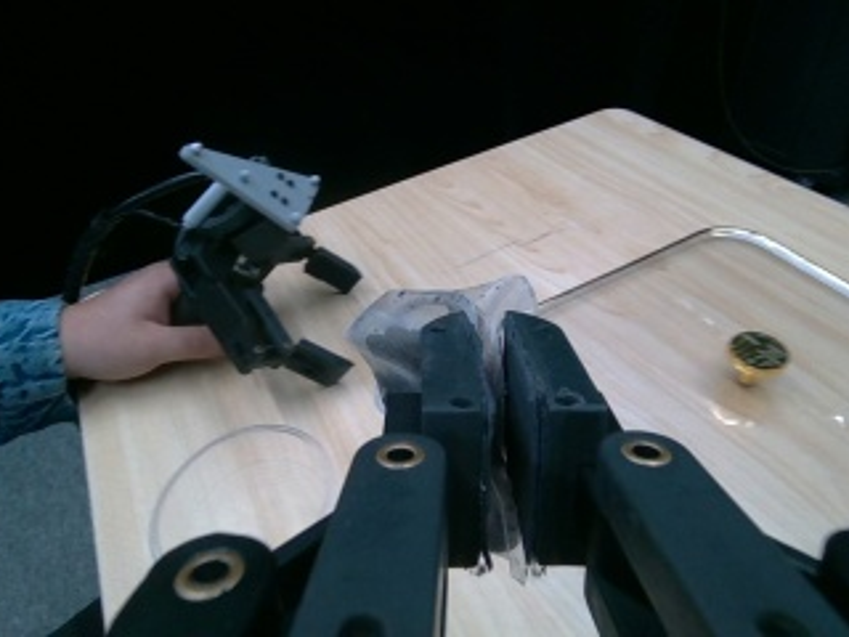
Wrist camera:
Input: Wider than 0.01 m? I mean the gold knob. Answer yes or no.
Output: yes
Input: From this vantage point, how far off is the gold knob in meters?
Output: 0.334 m
